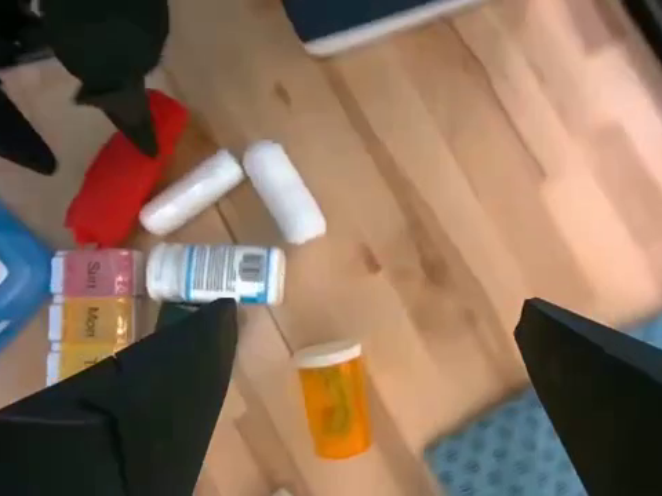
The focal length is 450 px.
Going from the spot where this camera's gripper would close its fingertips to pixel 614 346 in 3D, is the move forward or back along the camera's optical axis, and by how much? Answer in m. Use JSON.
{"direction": "back", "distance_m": 0.032}

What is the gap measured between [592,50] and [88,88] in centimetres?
35.9

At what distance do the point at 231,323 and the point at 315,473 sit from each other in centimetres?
27.4

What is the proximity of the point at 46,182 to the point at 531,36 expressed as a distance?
0.397m

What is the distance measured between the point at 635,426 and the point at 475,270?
0.272 metres

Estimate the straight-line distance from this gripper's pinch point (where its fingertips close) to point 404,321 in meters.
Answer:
0.238

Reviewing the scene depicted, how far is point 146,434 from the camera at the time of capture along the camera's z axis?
67mm

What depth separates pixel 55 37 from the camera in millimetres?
200

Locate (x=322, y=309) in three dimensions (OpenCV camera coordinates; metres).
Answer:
(-0.006, 0.046, 0.342)

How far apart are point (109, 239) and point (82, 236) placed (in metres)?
0.019

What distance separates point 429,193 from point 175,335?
0.283 meters

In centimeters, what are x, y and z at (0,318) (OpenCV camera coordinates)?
(-21.9, 4.7, 30.4)

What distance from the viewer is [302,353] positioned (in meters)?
0.313

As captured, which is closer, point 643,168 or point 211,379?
point 211,379

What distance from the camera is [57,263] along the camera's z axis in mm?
317

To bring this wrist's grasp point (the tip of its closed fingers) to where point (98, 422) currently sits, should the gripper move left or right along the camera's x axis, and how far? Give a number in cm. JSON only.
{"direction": "left", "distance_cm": 4.3}

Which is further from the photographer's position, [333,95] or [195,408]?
[333,95]

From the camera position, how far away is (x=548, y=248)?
332mm

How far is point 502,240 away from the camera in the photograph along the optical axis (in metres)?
0.334

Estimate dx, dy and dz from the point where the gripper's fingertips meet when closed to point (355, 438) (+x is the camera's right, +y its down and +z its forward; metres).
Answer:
(0.002, 0.107, 0.187)

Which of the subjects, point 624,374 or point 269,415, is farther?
point 269,415

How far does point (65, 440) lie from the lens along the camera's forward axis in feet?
0.165

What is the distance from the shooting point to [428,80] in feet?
1.147

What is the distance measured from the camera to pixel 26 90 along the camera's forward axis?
36.0cm

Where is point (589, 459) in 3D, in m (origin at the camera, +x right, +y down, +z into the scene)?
(0.048, 0.039, 0.081)
